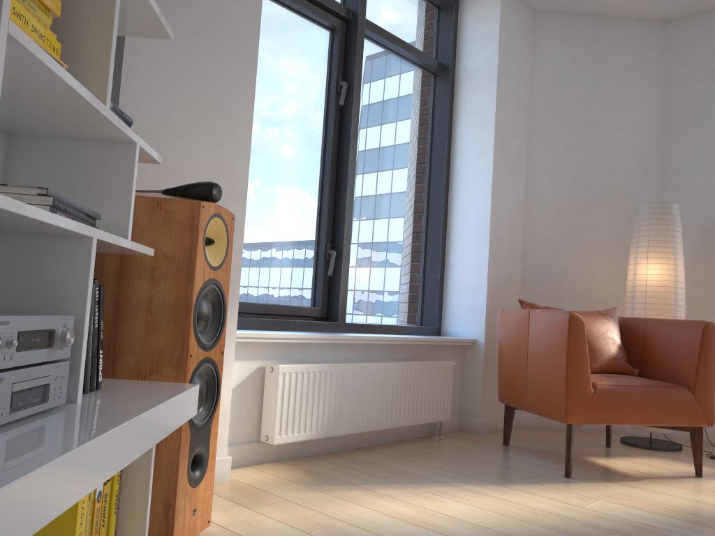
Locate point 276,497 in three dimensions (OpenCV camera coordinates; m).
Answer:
(-0.31, 0.87, 2.35)

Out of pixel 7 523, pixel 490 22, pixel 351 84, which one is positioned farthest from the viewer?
pixel 490 22

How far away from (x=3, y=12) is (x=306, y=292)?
8.76 ft

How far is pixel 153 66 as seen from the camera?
90.9 inches

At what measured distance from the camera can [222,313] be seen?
1.95 metres

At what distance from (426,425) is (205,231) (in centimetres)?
238

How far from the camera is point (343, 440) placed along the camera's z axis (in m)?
3.23

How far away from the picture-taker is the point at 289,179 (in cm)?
341

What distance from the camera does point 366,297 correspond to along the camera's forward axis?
386 centimetres

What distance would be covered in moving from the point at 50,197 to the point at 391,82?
3235 millimetres

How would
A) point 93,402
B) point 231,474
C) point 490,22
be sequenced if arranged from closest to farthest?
1. point 93,402
2. point 231,474
3. point 490,22

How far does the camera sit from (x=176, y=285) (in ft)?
5.75

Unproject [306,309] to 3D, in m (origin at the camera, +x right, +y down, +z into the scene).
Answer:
(-0.28, 0.23, 3.43)

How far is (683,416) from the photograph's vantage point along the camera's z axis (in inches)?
121

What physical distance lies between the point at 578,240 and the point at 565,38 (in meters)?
1.47

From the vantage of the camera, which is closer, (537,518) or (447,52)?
(537,518)

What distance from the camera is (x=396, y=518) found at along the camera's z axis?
2186 mm

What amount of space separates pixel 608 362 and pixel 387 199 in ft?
5.40

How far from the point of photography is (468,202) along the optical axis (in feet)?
13.7

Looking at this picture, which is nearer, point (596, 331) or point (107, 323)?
point (107, 323)

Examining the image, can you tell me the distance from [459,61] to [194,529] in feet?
11.7

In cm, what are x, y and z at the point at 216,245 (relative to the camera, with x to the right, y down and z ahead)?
(-44, -7, 192)

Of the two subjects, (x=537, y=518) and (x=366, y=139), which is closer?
(x=537, y=518)
